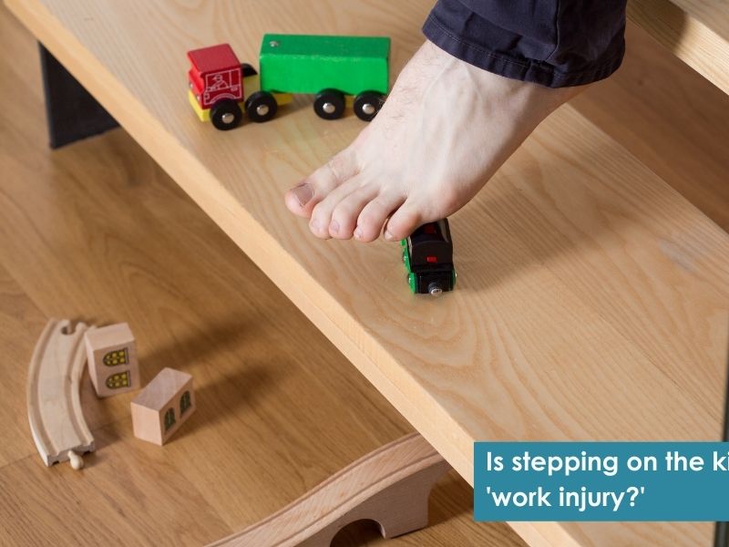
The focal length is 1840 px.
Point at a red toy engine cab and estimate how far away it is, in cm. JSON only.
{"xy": [217, 84], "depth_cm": 130.8}
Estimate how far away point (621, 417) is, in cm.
112.3
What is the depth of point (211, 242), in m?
1.602
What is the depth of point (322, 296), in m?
1.208
